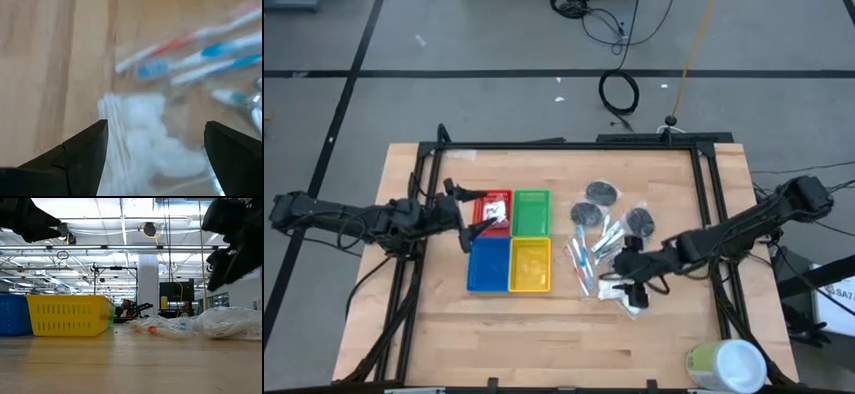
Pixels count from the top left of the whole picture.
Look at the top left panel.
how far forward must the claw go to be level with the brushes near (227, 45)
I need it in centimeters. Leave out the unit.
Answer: 9.5
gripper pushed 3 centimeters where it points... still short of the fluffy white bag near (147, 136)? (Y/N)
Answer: Y
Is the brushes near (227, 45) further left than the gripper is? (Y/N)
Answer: N
